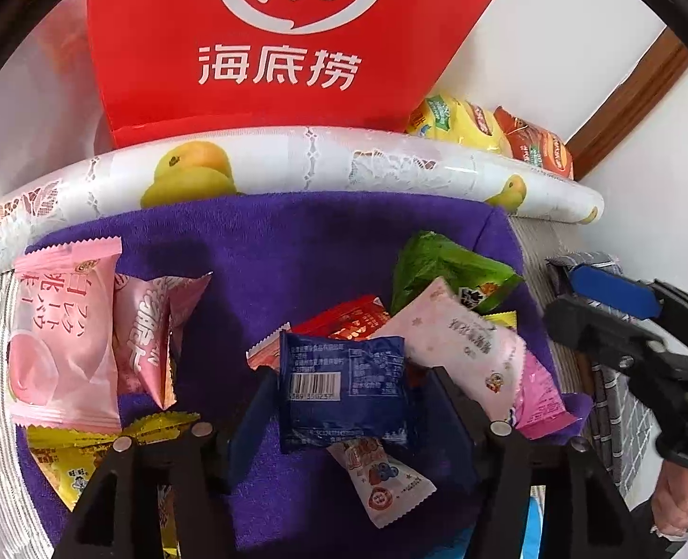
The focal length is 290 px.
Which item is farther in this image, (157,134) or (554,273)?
(554,273)

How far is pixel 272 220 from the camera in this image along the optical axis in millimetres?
161

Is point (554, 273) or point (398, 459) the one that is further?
point (554, 273)

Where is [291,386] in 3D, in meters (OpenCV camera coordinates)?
(-0.022, 0.045, 0.116)

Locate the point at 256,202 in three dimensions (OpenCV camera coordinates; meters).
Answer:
(-0.048, -0.043, 0.152)

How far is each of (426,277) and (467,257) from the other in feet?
0.09

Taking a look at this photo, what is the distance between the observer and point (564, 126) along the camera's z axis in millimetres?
371

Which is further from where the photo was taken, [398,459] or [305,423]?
[398,459]

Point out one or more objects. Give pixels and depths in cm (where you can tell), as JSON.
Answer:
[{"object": "pink peach packet", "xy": [62, 338]}, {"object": "pale pink sachet", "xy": [460, 347], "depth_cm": 12.6}, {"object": "purple towel", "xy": [308, 252], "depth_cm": 17.9}, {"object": "blue packet", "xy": [344, 390], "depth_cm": 11.0}]

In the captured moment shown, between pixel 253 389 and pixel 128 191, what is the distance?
4.63 inches

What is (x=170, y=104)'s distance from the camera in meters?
0.13

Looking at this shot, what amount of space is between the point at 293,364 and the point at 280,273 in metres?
0.07

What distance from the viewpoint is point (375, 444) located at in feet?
0.42

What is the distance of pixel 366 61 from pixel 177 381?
21.1cm

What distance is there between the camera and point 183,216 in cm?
13.7

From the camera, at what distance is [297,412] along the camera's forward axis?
0.11 metres

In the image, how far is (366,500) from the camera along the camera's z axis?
0.12m

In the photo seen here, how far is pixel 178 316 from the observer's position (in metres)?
0.12
